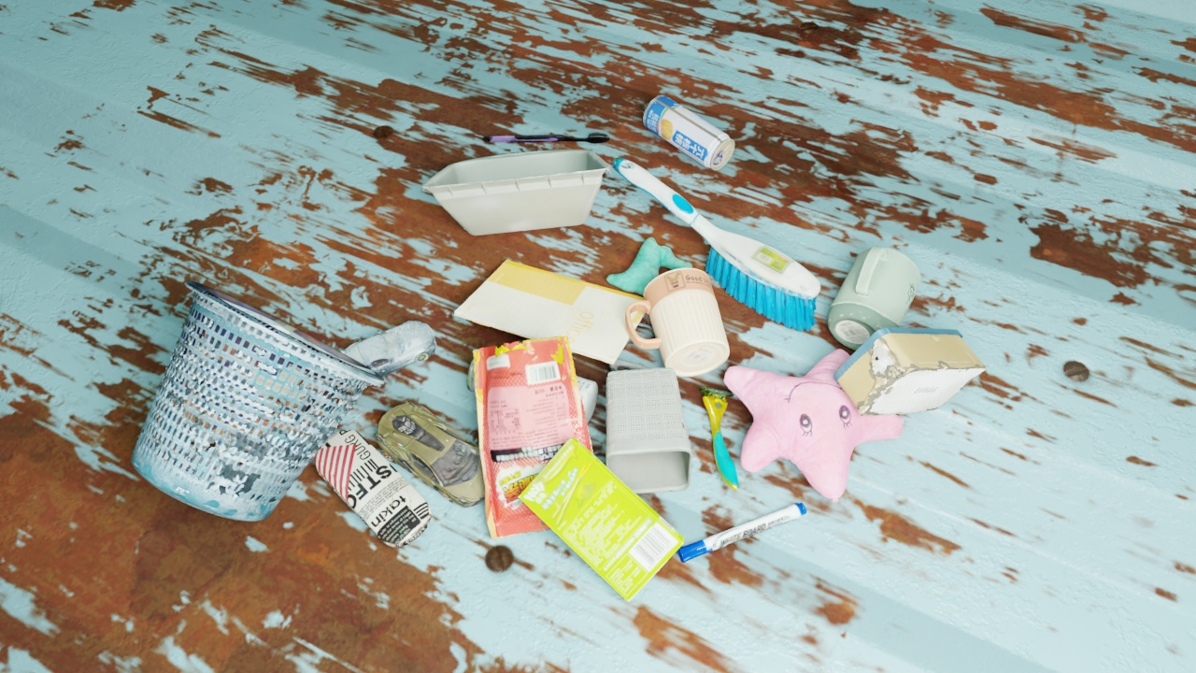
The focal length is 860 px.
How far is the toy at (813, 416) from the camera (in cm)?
94.6
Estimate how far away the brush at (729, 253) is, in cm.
108.1
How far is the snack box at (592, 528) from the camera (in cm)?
87.9
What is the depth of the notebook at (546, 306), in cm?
106.3
